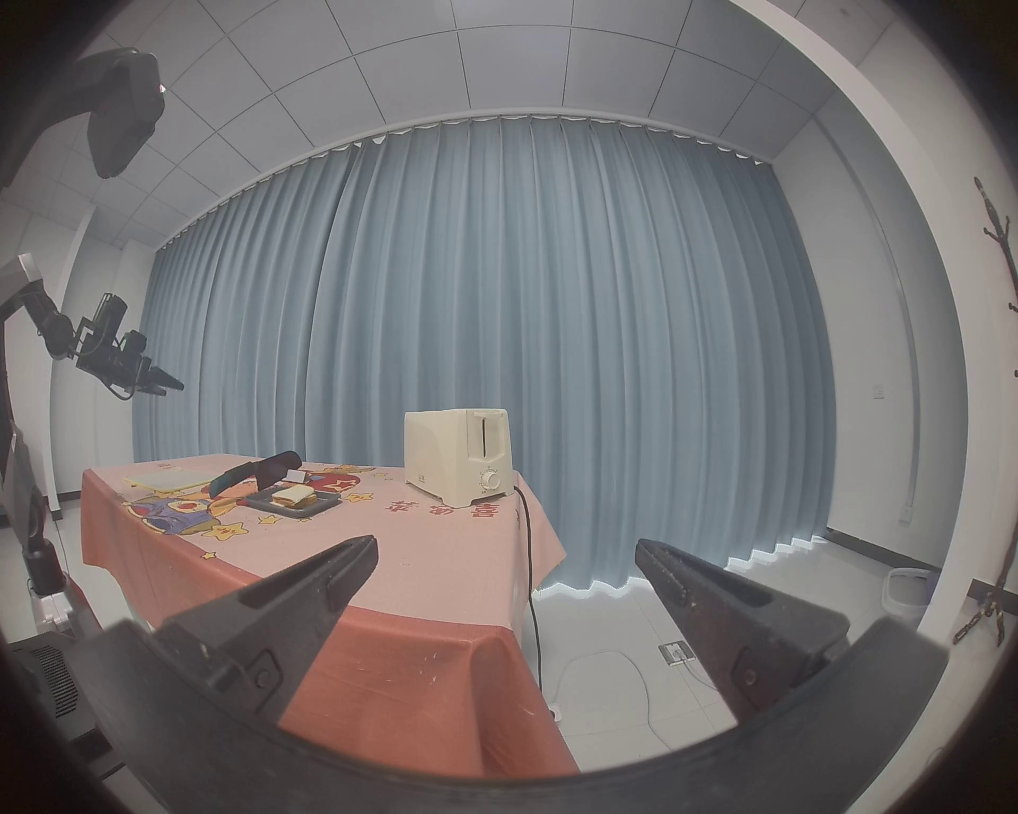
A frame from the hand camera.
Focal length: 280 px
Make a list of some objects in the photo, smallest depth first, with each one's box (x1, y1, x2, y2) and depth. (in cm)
- black tray: [243, 484, 340, 519], 37.3 cm
- bread slice: [272, 484, 317, 509], 37.4 cm
- white toaster: [405, 409, 514, 508], 43.3 cm
- blue curtain: [134, 117, 835, 588], 122.5 cm

